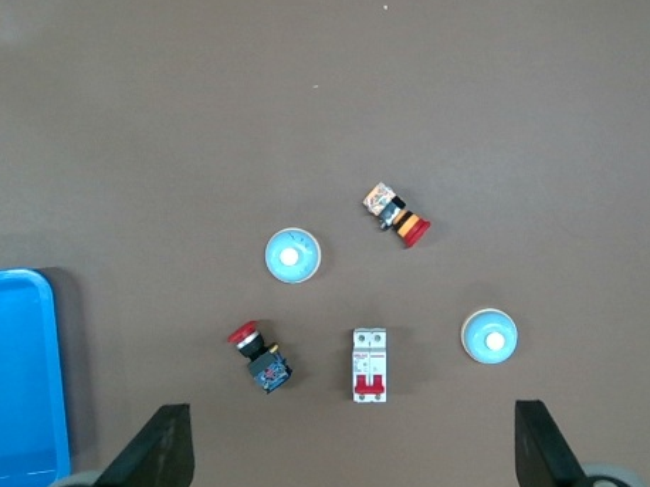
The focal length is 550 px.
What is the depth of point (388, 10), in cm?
66.0
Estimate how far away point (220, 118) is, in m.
0.653
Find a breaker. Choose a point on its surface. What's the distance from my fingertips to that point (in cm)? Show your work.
Where the fingertips would meet: at (353, 412), depth ~ 16.4 cm
Breaker: at (372, 364), depth ~ 58.1 cm
Forward = object depth - fingertip depth = 58.1 - 16.4 = 41.7 cm
Right of the fingertips ~ -0.7 cm
Down from the fingertips ~ 10.1 cm
Straight-line distance = sqrt(forward**2 + right**2 + down**2) = sqrt(41.7**2 + (-0.7)**2 + 10.1**2) = 42.9 cm
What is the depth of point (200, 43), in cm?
65.6
